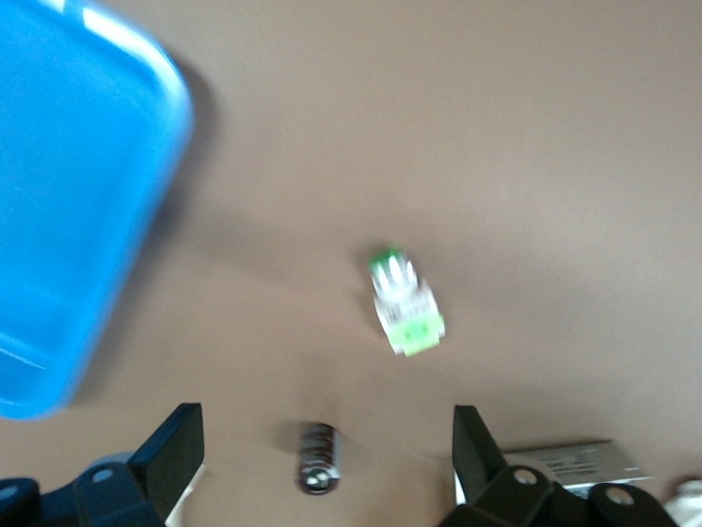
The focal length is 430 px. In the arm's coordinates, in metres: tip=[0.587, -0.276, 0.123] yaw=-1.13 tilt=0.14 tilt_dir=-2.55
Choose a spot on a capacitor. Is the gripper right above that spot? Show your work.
Capacitor: pixel (318, 458)
Spot straight below the gripper: (335, 314)
Offset right in the picture ≈ -0.013 m
Offset up in the picture ≈ -0.089 m
Picture right, in the arm's axes = (cos(yaw), sin(yaw)) = (cos(-1.13), sin(-1.13)) = (0.427, -0.904)
Picture up, in the arm's axes = (-sin(yaw), cos(yaw)) = (0.904, 0.427)
Move = offset right × picture right + offset up × picture up = -0.013 × (0.427, -0.904) + (-0.089) × (0.904, 0.427) = (-0.086, -0.026) m
New position = tip + move = (0.587, -0.276) + (-0.086, -0.026) = (0.501, -0.302) m
Distance to move = √((-0.086)² + (-0.026)²) = 0.090 m
Lined up (within 0.02 m)? 0.090 ≥ 0.02, so no
